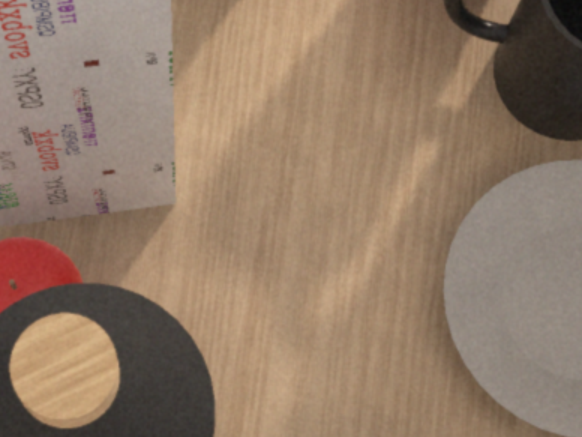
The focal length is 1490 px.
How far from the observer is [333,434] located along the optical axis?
28.60 inches

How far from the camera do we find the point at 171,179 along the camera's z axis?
71.6 centimetres

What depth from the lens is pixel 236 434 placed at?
72.3cm

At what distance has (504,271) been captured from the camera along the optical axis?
751 millimetres

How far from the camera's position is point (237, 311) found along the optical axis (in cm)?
74.1

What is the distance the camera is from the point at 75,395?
0.41m

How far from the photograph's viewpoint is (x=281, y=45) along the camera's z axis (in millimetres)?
784
